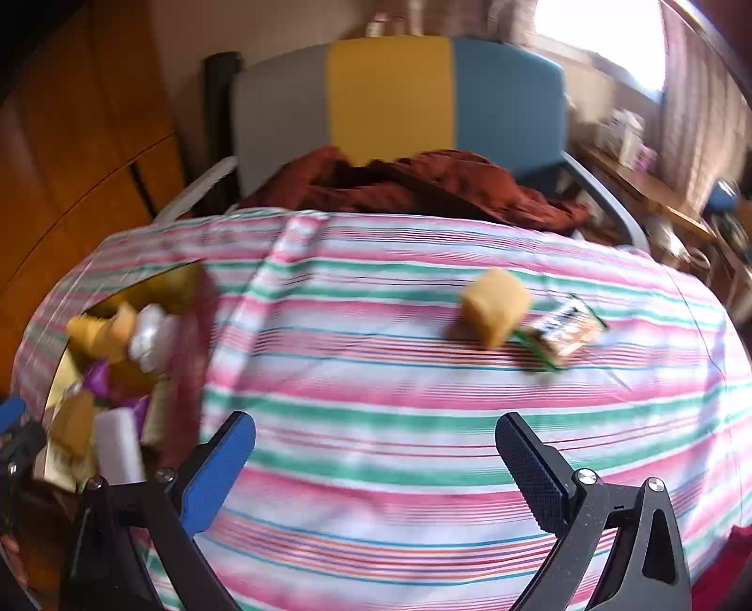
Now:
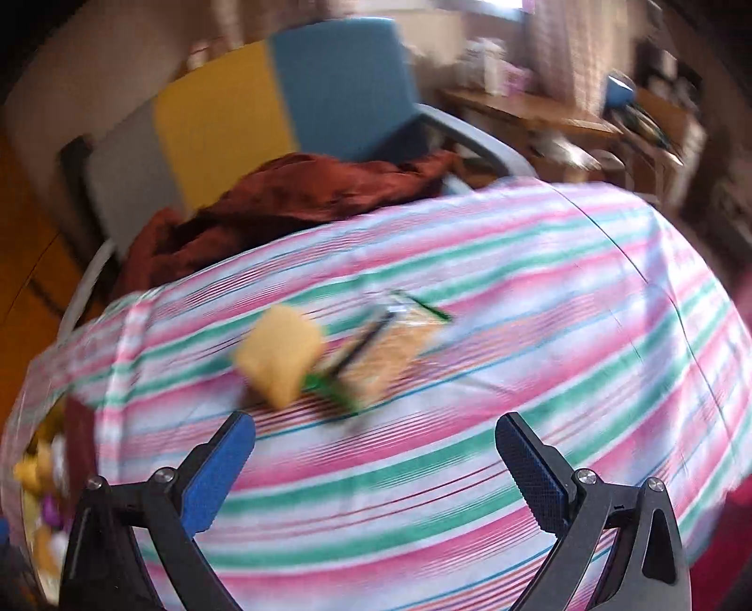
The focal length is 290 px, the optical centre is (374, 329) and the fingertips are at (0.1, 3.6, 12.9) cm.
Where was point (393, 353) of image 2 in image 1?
[577, 337]
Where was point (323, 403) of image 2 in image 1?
[521, 355]
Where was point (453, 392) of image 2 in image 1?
[603, 377]
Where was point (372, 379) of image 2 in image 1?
[565, 347]
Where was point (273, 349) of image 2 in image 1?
[503, 300]
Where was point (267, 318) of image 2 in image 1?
[494, 275]
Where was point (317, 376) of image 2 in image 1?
[522, 334]
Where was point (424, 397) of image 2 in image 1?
[587, 374]
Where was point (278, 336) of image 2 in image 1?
[505, 291]
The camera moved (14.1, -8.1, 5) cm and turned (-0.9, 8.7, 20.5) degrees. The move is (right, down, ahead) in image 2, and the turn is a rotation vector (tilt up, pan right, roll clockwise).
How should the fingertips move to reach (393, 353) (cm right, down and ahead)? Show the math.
Match in image 1: (577, 337)
Lens distortion: too large to triangulate
Estimated depth ≈ 21.6 cm
Right of the camera = (x - centre x) · depth / focal length = (393 - 374) · 21.6 / 290 = 1.4 cm
Down from the camera = (y - centre y) · depth / focal length = (353 - 329) · 21.6 / 290 = 1.8 cm
Offset = (right, down, depth) - fingertips = (1.4, 1.8, 21.6) - (0.1, 3.6, 12.9) = (1.3, -1.8, 8.7) cm
If I closed now, would that point be between the fingertips? no
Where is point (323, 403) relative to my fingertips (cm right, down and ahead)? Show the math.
Match in image 1: (521, 355)
Lens distortion: too large to triangulate
Estimated depth ≈ 22.0 cm
Right of the camera ≈ -4.0 cm
Down from the camera ≈ 5.8 cm
Offset = (right, down, depth) - fingertips = (-4.0, 5.8, 22.0) - (0.1, 3.6, 12.9) = (-4.1, 2.2, 9.1) cm
If I closed now, would that point be between the fingertips? no
